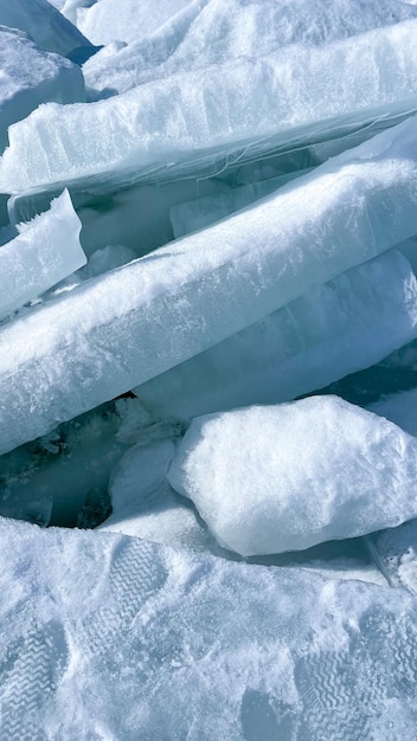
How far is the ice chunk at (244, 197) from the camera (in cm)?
137.7
